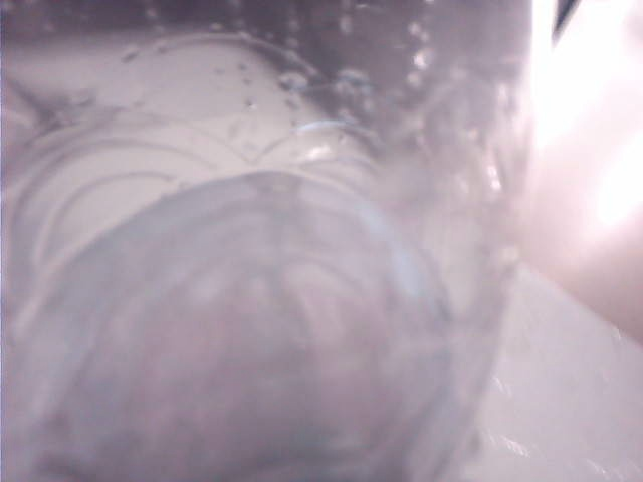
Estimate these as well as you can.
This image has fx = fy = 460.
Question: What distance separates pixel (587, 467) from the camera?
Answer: About 0.252 metres.

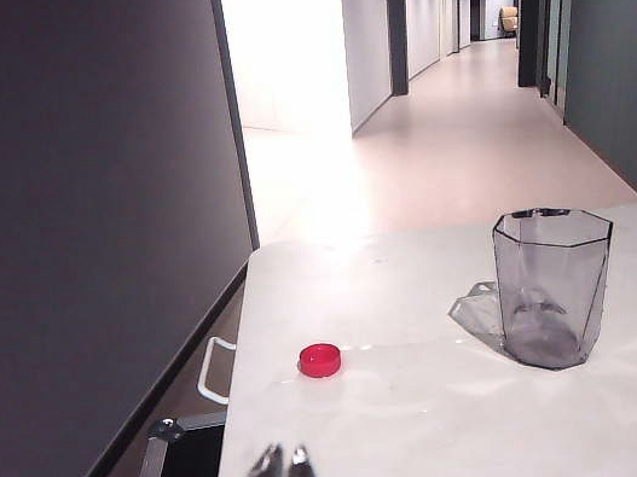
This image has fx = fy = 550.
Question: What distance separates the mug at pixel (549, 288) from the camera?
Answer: About 0.380 metres.

